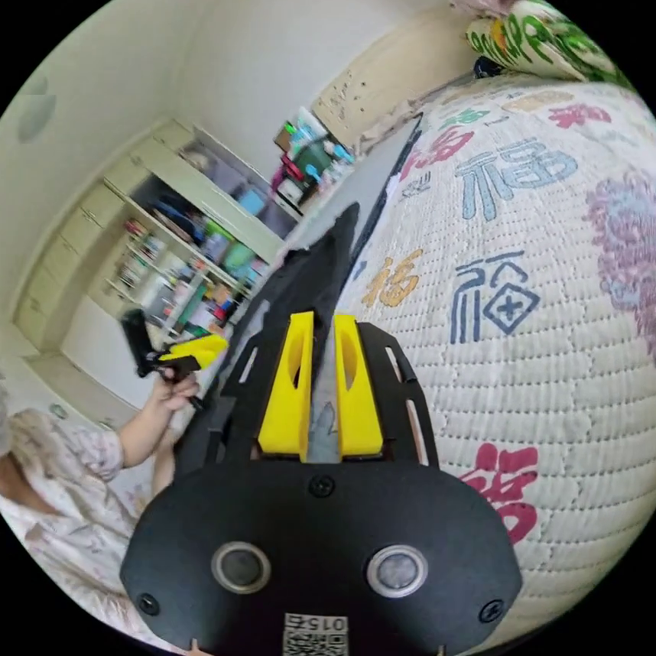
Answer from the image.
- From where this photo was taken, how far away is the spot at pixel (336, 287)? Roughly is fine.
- About 0.37m.
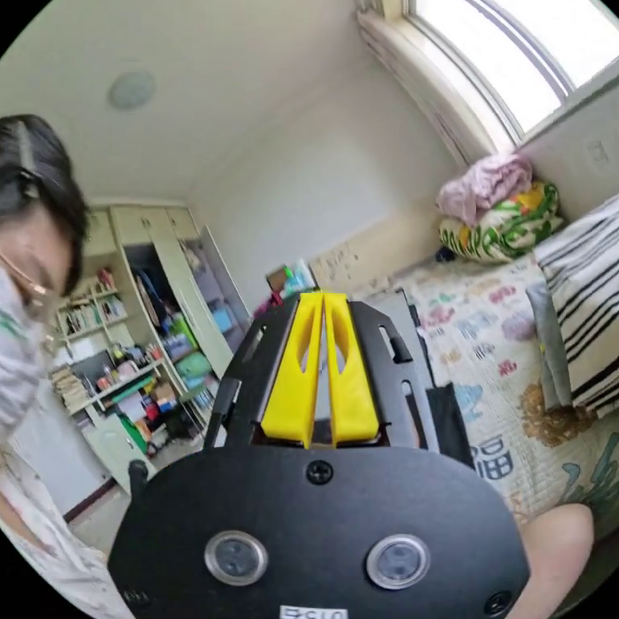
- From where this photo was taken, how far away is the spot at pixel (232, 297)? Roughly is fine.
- About 4.35m.
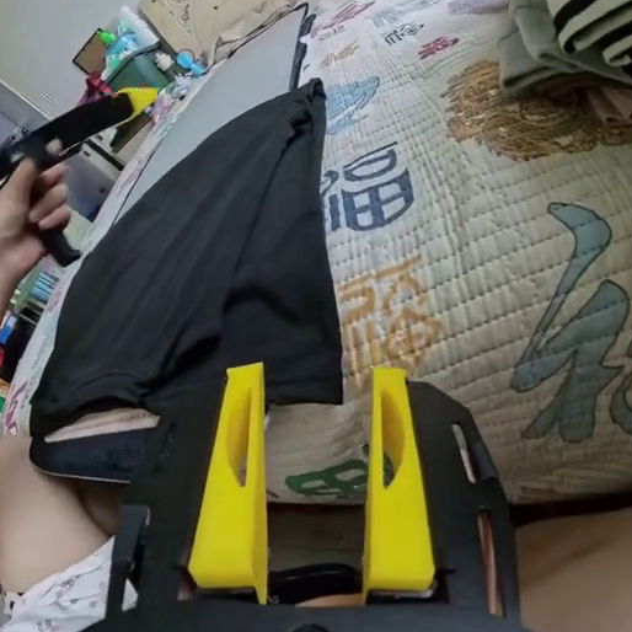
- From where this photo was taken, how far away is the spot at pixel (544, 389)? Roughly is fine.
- About 0.21m.
